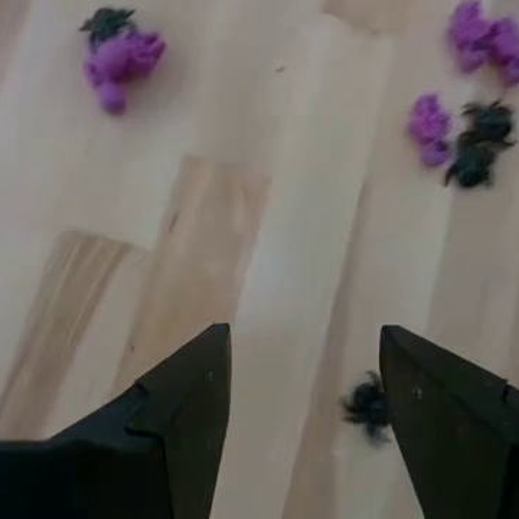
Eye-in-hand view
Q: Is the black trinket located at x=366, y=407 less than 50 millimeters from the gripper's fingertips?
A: no
